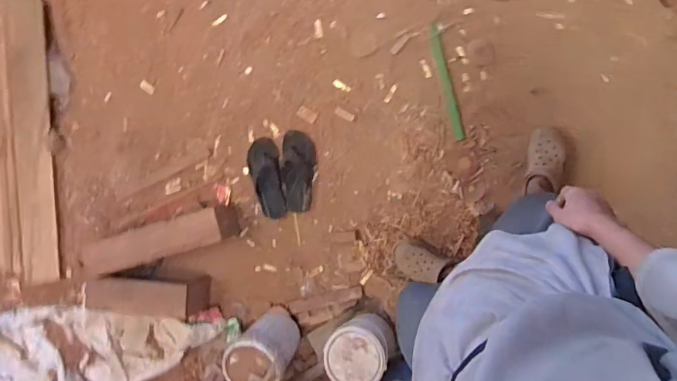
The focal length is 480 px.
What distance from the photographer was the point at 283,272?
5.615ft

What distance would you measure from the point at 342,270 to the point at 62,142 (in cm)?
114.4

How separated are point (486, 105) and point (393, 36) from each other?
393 mm

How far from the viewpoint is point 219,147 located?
68.35 inches

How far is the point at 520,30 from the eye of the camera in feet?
4.91

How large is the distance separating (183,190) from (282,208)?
14.35 inches

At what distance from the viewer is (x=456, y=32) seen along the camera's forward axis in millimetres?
1505

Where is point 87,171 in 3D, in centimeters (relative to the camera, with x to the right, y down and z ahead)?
(-91.3, -7.4, 184.9)

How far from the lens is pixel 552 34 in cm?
148.0

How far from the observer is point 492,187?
151.0 centimetres

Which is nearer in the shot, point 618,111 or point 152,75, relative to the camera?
point 618,111

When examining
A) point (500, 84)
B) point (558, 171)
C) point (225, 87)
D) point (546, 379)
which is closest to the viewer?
point (546, 379)

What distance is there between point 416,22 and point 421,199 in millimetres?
594

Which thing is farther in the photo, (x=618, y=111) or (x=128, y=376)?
(x=128, y=376)

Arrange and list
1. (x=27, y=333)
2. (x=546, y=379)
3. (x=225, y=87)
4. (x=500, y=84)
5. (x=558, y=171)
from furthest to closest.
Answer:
(x=27, y=333)
(x=225, y=87)
(x=500, y=84)
(x=558, y=171)
(x=546, y=379)

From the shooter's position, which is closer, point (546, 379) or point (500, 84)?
point (546, 379)

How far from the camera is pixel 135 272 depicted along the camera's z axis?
1745 millimetres

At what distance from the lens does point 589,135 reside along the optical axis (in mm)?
1498

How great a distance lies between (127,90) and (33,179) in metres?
0.47

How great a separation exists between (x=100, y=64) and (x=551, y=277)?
1.80 metres

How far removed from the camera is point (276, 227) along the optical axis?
5.557 ft

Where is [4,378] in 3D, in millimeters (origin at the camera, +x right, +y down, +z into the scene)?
(-1198, 674, 1907)

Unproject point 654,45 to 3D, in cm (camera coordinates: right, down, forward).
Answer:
(98.0, -44.9, 136.1)
